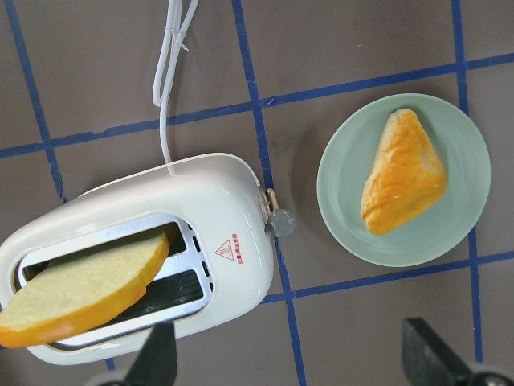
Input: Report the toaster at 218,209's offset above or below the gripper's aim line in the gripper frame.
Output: Up by 0.034 meters.
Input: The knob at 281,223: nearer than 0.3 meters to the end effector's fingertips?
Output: Yes.
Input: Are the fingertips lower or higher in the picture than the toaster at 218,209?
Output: Lower.
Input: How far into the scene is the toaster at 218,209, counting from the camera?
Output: Approx. 0.283 meters.
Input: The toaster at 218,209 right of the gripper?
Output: No.
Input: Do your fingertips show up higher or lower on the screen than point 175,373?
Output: Higher.
